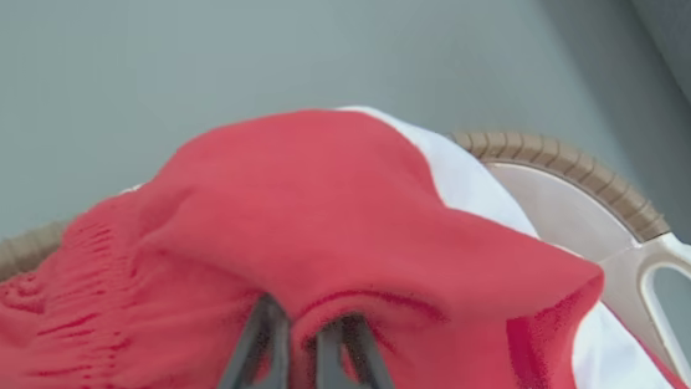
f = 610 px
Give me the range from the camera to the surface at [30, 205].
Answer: 331 millimeters
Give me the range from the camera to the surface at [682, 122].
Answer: 517 millimeters
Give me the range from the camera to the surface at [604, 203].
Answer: 267 millimeters
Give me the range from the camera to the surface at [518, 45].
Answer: 501 millimeters
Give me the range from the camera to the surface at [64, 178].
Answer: 343 millimeters
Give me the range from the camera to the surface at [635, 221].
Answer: 259 millimeters
